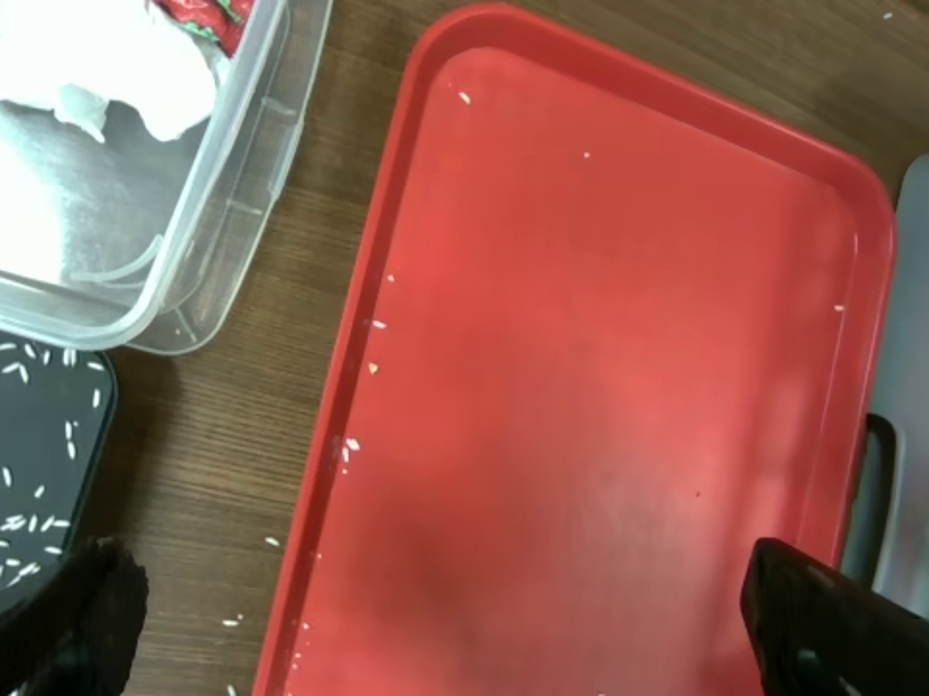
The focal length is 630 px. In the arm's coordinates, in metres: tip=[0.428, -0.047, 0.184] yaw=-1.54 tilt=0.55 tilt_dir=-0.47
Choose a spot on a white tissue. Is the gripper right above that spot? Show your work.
White tissue: pixel (55, 78)
Going straight down, the gripper lands at: (320, 436)
Gap right in the image ≈ -0.097 m
Gap up in the image ≈ 0.131 m
Image right, in the arm's axes = (cos(yaw), sin(yaw)) = (cos(-1.54), sin(-1.54)) = (0.031, -1.000)
Image up, in the arm's axes = (-sin(yaw), cos(yaw)) = (1.000, 0.031)
Move = gap right × image right + gap up × image up = -0.097 × (0.031, -1.000) + 0.131 × (1.000, 0.031) = (0.128, 0.101) m
Goal = tip + move = (0.428, -0.047) + (0.128, 0.101) = (0.556, 0.054) m
Distance to move = √(0.128² + 0.101²) = 0.163 m
Lined up (within 0.02 m)? 0.163 ≥ 0.02, so no
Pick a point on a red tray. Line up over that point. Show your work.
Red tray: pixel (600, 368)
Going straight down, the gripper lands at: (320, 436)
Gap right in the image ≈ 0.141 m
Gap up in the image ≈ 0.030 m
Image right, in the arm's axes = (cos(yaw), sin(yaw)) = (cos(-1.54), sin(-1.54)) = (0.031, -1.000)
Image up, in the arm's axes = (-sin(yaw), cos(yaw)) = (1.000, 0.031)
Move = gap right × image right + gap up × image up = 0.141 × (0.031, -1.000) + 0.030 × (1.000, 0.031) = (0.034, -0.140) m
Goal = tip + move = (0.428, -0.047) + (0.034, -0.140) = (0.462, -0.187) m
Distance to move = √(0.034² + (-0.140)²) = 0.144 m
Lined up before the move (within 0.02 m)? 0.144 ≥ 0.02, so no
